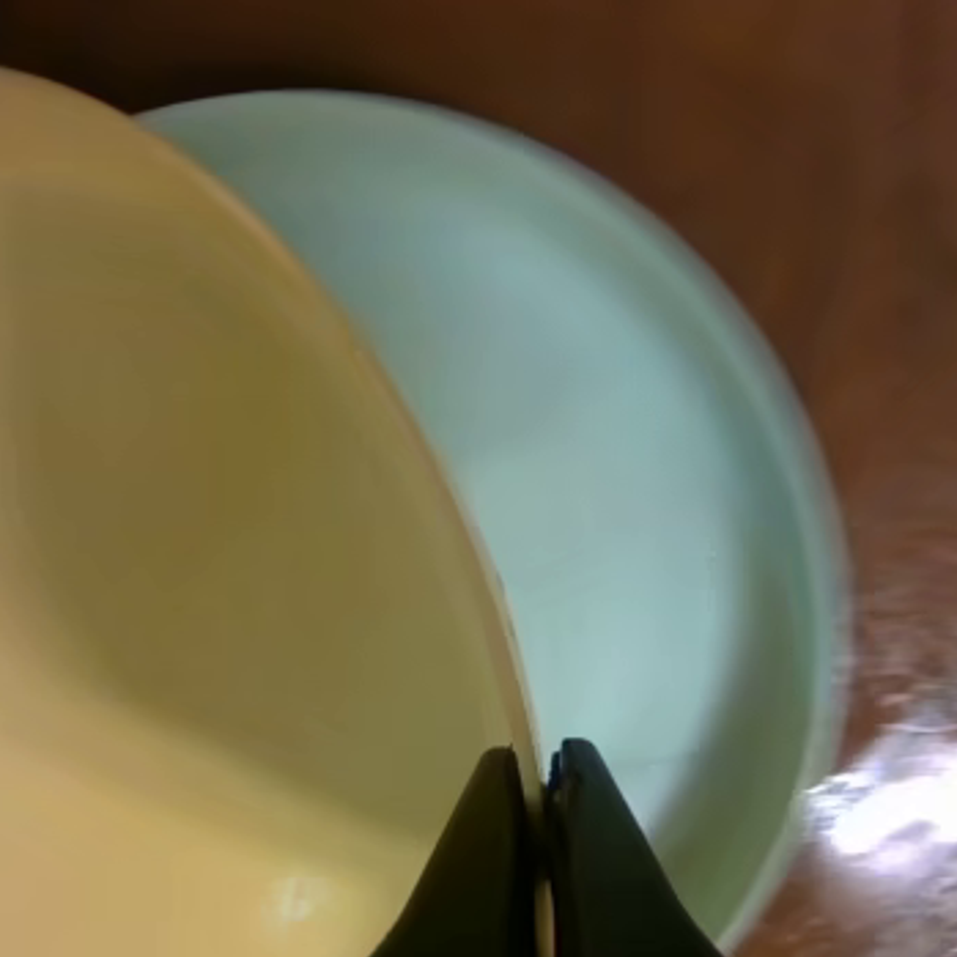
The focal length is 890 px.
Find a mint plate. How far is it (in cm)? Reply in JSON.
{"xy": [662, 470], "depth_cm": 17.0}
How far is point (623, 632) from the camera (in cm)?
17.5
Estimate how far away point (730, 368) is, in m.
0.167
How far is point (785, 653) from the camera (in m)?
0.174
